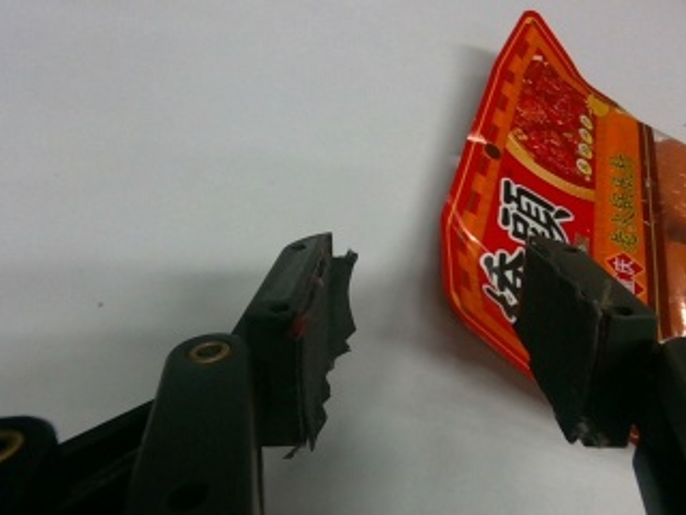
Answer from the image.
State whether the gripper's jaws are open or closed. open
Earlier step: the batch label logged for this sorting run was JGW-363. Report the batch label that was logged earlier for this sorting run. The logged batch label was JGW-363.
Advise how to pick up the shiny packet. pinch its edge gently, avoid crushing it
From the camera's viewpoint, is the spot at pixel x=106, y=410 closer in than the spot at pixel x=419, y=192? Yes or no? yes
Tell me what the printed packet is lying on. a plain whitish surface
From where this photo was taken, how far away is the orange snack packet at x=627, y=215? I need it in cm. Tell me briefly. 18.4 cm, roughly.
